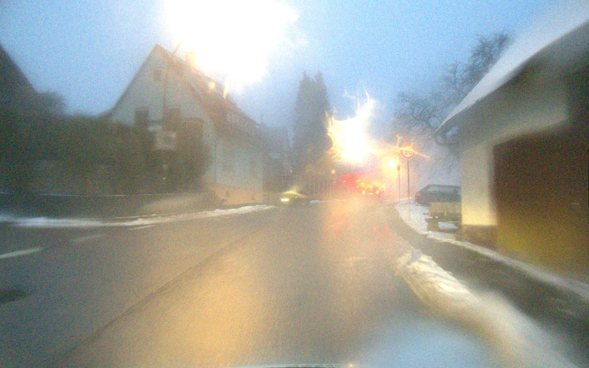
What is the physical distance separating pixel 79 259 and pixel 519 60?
9.44 meters

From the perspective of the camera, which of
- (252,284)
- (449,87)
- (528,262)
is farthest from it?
(449,87)

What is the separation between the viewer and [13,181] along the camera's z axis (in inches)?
662

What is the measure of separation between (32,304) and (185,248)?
17.4 feet

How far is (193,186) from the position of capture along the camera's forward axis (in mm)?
26815

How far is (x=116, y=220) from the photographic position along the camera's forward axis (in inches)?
722

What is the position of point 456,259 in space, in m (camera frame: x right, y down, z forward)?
(3.14, 1.48, 9.86)

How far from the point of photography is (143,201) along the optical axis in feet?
65.2

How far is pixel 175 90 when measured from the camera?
3255 centimetres

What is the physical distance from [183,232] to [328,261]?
6.81 metres

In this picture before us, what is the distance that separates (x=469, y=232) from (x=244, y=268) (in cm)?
654

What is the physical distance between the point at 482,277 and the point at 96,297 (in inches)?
229

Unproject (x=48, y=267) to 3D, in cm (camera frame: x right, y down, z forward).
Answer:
(-451, 148, 890)

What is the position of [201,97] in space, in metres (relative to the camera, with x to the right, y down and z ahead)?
(-6.38, -5.14, 32.17)

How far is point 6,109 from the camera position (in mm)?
17873

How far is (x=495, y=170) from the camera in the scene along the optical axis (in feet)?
35.6

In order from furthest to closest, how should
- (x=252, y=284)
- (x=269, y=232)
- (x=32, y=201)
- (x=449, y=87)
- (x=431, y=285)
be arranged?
(x=449, y=87), (x=32, y=201), (x=269, y=232), (x=252, y=284), (x=431, y=285)

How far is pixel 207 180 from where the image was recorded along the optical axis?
104 feet

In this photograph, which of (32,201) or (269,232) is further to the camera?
(32,201)

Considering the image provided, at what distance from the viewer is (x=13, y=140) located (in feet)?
55.5

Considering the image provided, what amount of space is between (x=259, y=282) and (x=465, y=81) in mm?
22316

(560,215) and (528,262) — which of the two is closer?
(560,215)

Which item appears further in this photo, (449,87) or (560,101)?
(449,87)
